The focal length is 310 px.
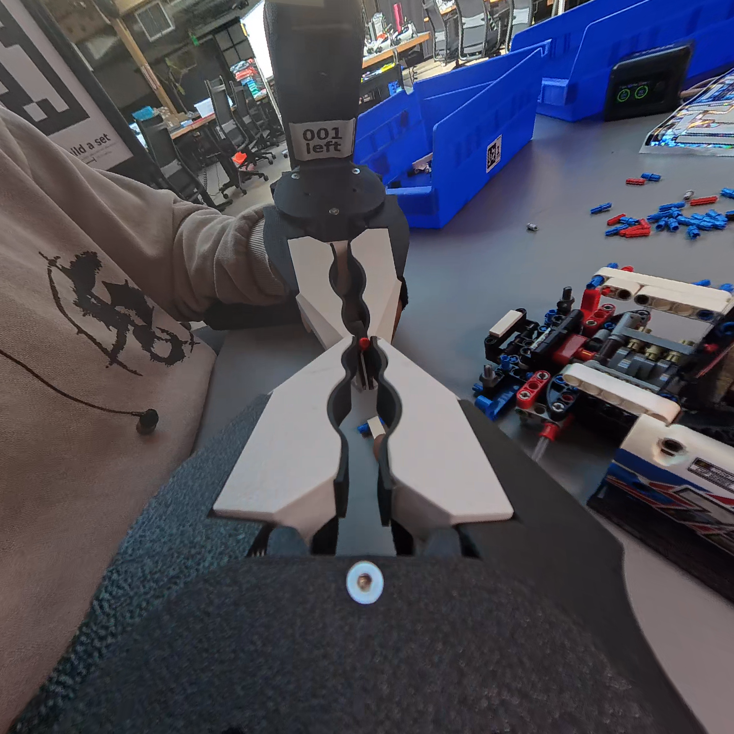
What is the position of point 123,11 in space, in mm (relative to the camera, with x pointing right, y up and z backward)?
(-3370, 4913, -4258)

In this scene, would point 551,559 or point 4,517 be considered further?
point 4,517

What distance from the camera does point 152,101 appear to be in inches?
179.33

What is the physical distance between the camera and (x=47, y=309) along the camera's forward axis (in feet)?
0.70

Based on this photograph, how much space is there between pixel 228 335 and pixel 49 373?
0.560 feet

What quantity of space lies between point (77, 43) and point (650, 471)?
717.8 cm

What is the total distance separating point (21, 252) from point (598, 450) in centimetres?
38.9

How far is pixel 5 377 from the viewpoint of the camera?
177mm

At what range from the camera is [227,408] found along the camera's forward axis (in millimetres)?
272

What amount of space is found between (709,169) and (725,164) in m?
0.01

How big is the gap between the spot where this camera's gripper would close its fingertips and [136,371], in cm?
21.5

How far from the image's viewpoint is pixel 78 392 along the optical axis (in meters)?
0.21

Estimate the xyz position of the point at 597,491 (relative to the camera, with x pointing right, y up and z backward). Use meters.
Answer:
(0.106, -0.057, -0.142)

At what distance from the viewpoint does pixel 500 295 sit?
0.850ft

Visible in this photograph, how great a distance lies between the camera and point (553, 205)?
326mm

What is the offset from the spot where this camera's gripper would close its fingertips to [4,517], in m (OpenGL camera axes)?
(-0.183, -0.090, -0.002)

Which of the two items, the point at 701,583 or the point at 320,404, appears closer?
the point at 320,404

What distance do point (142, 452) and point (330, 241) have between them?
0.20m

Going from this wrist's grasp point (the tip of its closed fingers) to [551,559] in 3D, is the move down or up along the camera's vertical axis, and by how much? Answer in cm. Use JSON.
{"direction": "down", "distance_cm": 5.0}

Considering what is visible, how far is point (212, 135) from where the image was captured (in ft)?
12.20

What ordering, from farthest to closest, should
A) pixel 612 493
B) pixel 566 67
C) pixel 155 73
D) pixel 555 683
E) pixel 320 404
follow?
pixel 155 73, pixel 566 67, pixel 612 493, pixel 320 404, pixel 555 683

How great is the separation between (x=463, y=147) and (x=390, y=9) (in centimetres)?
593.5

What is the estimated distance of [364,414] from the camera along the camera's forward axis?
22.0 centimetres

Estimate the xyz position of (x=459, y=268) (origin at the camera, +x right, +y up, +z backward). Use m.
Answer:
(0.091, 0.097, -0.303)

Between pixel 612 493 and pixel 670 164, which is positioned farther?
pixel 670 164

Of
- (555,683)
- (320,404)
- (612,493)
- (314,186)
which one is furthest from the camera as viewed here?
(314,186)

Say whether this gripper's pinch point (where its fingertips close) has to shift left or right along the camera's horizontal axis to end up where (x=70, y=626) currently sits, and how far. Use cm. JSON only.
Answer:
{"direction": "left", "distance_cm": 14.9}
